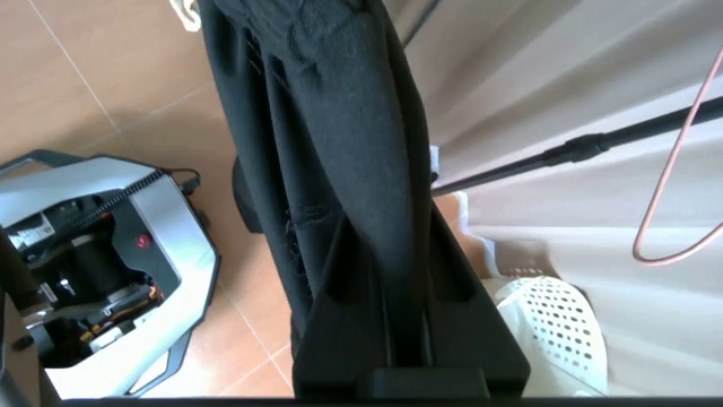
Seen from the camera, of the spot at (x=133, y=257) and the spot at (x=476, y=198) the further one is the spot at (x=476, y=198).
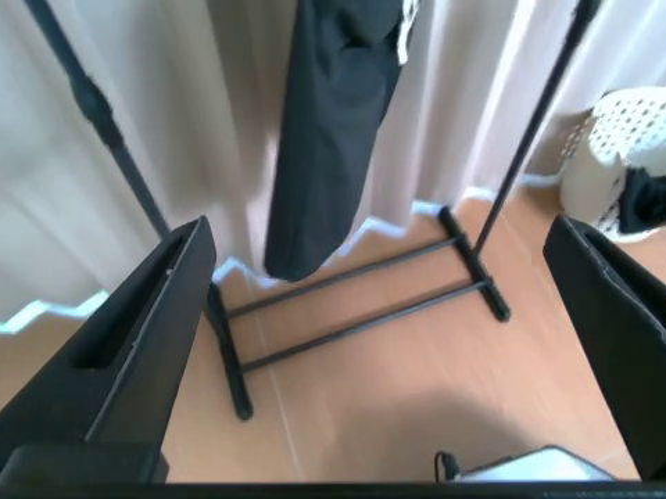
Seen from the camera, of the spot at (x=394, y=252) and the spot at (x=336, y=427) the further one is the spot at (x=394, y=252).
